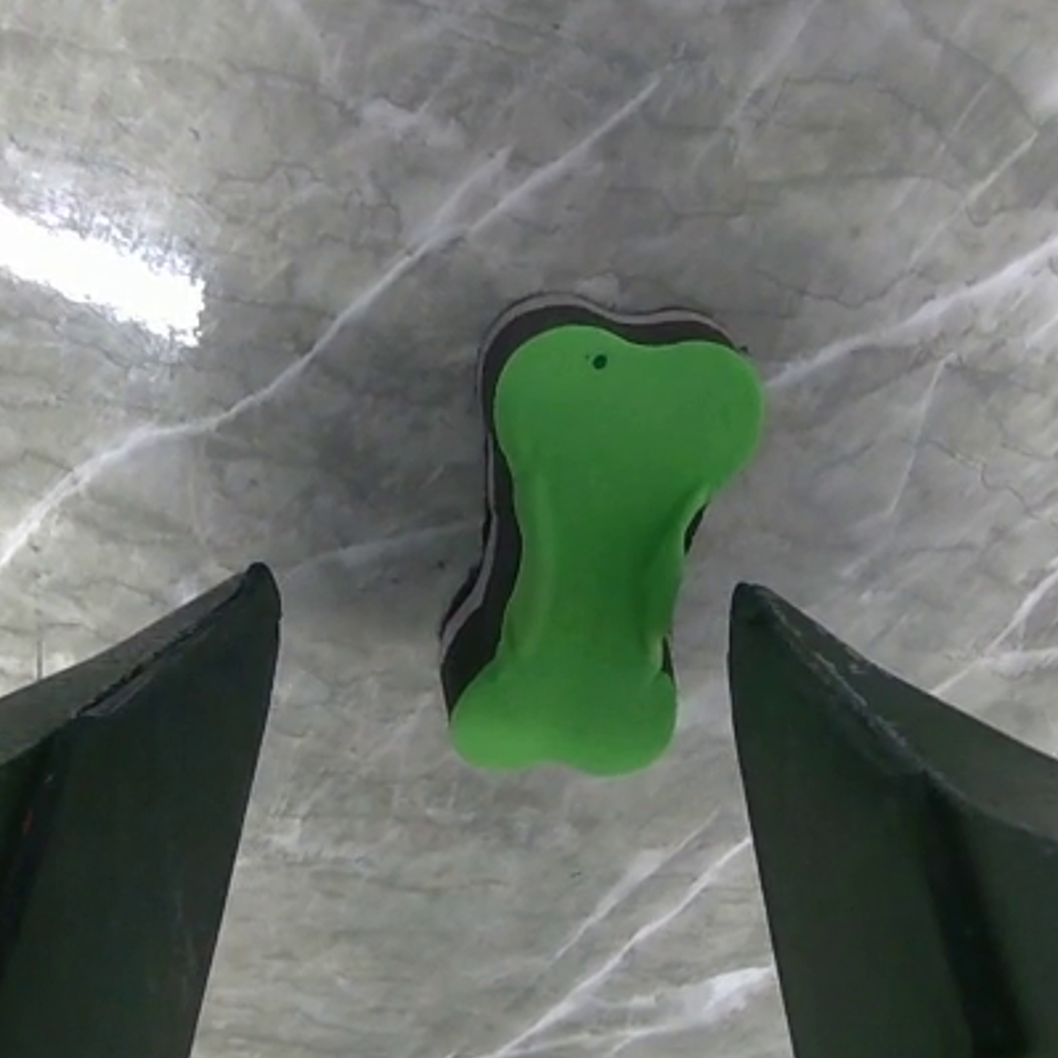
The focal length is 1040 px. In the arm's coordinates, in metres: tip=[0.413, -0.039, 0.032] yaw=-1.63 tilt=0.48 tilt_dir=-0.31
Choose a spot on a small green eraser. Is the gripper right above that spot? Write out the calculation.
Small green eraser: pixel (600, 536)
Spot straight below the gripper: (499, 591)
Offset right in the image ≈ 0.014 m
Offset up in the image ≈ 0.010 m
Image right, in the arm's axes = (cos(yaw), sin(yaw)) = (cos(-1.63), sin(-1.63)) = (-0.059, -0.998)
Image up, in the arm's axes = (-sin(yaw), cos(yaw)) = (0.998, -0.059)
Move = offset right × image right + offset up × image up = 0.014 × (-0.059, -0.998) + 0.010 × (0.998, -0.059) = (0.009, -0.015) m
New position = tip + move = (0.413, -0.039) + (0.009, -0.015) = (0.422, -0.054) m
Distance to move = √(0.009² + (-0.015)²) = 0.017 m
Lined up (within 0.02 m)? 0.017 < 0.02, so yes
